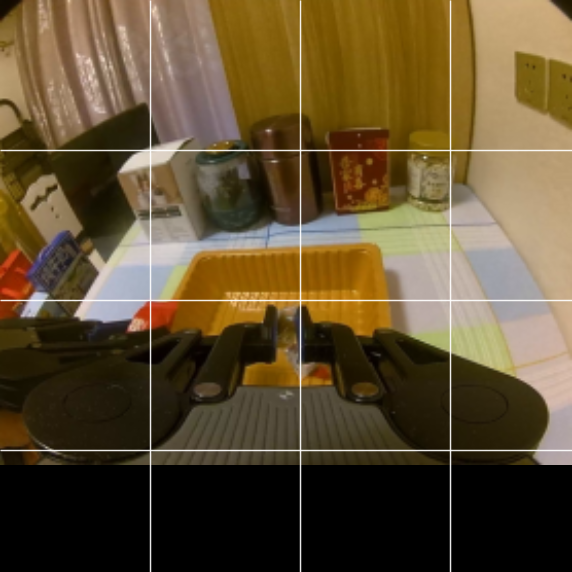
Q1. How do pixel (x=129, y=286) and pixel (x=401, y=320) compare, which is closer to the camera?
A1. pixel (x=401, y=320)

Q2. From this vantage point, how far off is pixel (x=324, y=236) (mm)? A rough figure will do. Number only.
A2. 474

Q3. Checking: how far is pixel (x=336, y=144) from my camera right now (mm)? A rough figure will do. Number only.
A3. 415

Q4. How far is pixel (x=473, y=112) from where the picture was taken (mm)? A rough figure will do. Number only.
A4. 416

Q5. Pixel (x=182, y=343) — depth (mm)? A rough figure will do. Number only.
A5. 80

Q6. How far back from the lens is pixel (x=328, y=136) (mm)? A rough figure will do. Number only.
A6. 404

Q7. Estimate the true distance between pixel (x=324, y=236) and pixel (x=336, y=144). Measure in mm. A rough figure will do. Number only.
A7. 163

